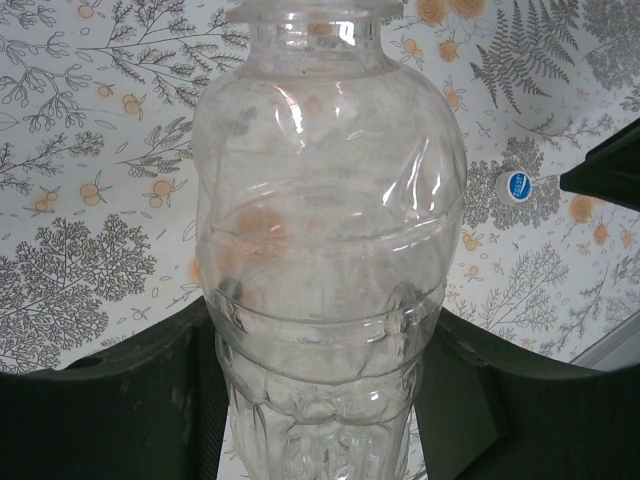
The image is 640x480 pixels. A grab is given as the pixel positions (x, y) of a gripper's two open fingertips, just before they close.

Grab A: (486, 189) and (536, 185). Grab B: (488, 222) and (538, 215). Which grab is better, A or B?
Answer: A

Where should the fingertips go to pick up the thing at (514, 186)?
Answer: [[502, 213], [521, 162]]

